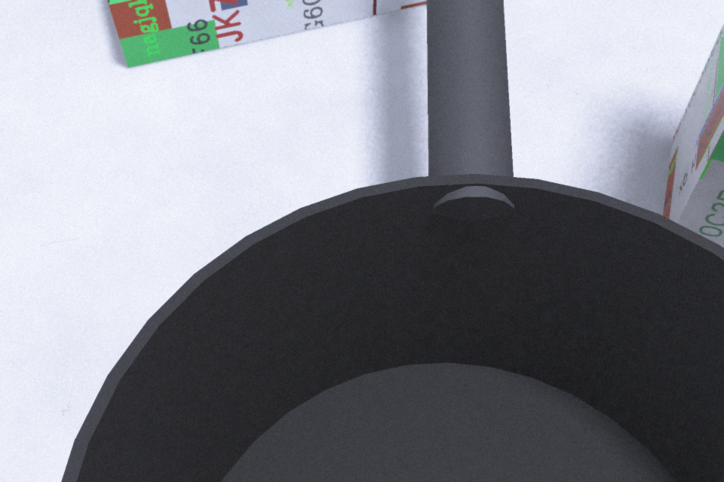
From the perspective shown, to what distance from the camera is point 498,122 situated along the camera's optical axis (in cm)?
21.7

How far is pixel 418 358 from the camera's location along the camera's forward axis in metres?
0.276

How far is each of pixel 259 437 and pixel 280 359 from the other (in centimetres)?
3.7

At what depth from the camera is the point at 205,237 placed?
0.314 metres

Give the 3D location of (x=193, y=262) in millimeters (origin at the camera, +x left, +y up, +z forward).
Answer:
(61, -8, 308)

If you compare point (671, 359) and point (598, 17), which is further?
point (598, 17)

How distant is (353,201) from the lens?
0.204 metres

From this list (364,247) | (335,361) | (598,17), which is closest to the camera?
(364,247)

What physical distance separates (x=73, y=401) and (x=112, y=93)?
0.458 ft

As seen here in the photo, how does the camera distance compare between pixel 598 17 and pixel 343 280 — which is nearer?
pixel 343 280

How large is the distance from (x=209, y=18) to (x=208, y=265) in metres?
0.192

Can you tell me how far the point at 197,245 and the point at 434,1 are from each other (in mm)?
129

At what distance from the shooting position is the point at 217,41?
36.7cm

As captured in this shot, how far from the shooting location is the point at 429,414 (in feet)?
0.885

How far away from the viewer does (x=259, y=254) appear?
20.1 centimetres

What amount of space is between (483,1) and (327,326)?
100mm

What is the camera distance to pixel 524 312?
9.79 inches

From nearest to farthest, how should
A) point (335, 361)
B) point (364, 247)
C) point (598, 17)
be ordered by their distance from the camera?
1. point (364, 247)
2. point (335, 361)
3. point (598, 17)

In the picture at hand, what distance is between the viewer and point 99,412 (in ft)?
0.568

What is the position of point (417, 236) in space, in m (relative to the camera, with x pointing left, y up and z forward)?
(-0.014, 0.001, 0.223)

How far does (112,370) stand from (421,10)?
258mm

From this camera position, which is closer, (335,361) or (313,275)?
(313,275)

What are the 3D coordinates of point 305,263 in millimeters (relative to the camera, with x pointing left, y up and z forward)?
(14, -6, 215)
